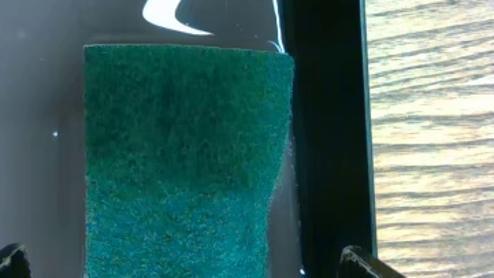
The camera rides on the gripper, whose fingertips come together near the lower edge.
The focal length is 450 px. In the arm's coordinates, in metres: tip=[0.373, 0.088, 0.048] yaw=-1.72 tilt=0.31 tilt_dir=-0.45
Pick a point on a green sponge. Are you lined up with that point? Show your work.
Green sponge: at (186, 203)
Going straight down, the gripper lands at: (173, 222)
Offset right in the picture: about 0.004 m
Offset up in the picture: about 0.005 m
Picture right, in the arm's axes = (cos(yaw), sin(yaw)) = (cos(-1.72), sin(-1.72)) = (-0.149, -0.989)
Picture up, in the arm's axes = (-sin(yaw), cos(yaw)) = (0.989, -0.149)
Move = offset right * picture right + offset up * picture up = 0.004 * (-0.149, -0.989) + 0.005 * (0.989, -0.149) = (0.004, -0.005) m
New position = tip + move = (0.373, 0.088) + (0.004, -0.005) = (0.377, 0.083) m
Distance to move = sqrt(0.004^2 + (-0.005)^2) = 0.006 m
Lined up (within 0.02 m)? 0.006 < 0.02, so yes
